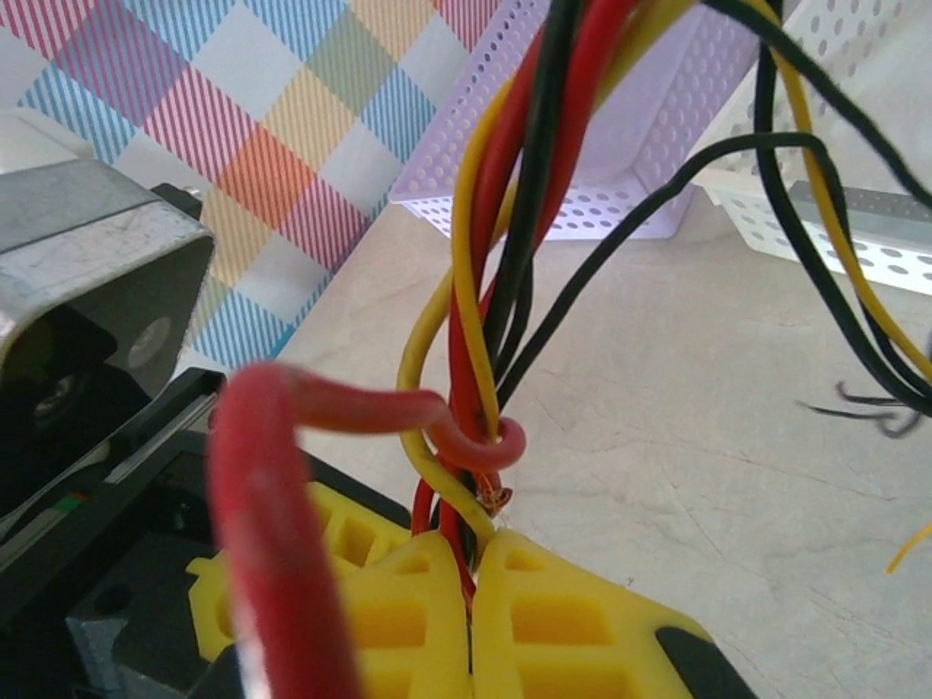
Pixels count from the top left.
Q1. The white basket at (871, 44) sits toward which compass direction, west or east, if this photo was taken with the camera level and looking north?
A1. East.

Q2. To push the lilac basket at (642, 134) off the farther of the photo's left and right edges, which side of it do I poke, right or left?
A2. Right.

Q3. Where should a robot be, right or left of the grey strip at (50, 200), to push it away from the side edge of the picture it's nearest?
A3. Left.

